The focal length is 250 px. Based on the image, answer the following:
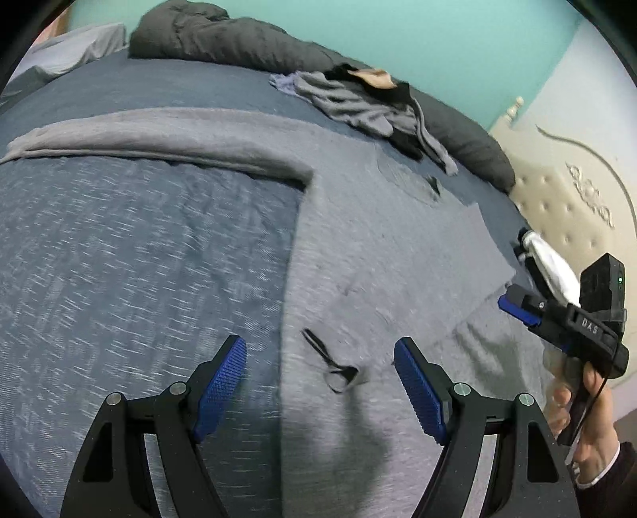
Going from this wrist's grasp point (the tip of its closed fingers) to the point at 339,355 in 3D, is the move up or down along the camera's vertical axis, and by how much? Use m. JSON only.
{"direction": "down", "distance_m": 0.030}

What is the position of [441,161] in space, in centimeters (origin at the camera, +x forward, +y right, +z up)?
(68.9, 41.3, 36.8)

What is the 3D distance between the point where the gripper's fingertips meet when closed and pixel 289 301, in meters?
0.062

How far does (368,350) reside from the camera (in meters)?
0.194

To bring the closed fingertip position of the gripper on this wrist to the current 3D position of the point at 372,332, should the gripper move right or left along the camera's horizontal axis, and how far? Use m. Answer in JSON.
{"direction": "right", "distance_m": 0.048}

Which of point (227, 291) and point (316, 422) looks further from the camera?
point (227, 291)

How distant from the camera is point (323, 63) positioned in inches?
23.32

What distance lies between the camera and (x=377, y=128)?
0.541 meters

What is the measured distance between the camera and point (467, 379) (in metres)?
0.219

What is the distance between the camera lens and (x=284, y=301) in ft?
0.616

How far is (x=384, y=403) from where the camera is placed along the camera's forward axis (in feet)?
0.560

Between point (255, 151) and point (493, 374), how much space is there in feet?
1.319

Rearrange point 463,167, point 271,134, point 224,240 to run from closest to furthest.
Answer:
point 224,240, point 271,134, point 463,167

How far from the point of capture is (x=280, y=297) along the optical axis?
0.201 meters

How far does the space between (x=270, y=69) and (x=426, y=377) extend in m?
0.878

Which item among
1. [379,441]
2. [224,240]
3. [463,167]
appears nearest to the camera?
[379,441]

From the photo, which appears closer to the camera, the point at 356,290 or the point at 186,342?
the point at 186,342

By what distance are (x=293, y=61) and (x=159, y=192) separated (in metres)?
0.698

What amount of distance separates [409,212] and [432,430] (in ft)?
1.155

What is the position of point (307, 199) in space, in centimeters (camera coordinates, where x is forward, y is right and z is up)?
(24.9, -1.1, 7.5)

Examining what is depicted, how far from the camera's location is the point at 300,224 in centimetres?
23.0

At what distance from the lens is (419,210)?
1.272ft

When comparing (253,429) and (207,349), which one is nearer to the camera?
(253,429)

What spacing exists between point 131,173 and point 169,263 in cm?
12.7

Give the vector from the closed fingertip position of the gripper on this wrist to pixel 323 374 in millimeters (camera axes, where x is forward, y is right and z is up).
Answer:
(36, 4, -40)

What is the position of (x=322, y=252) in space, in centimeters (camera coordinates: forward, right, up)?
(22.4, 0.4, 1.7)

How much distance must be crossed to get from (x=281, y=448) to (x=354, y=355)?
0.302 feet
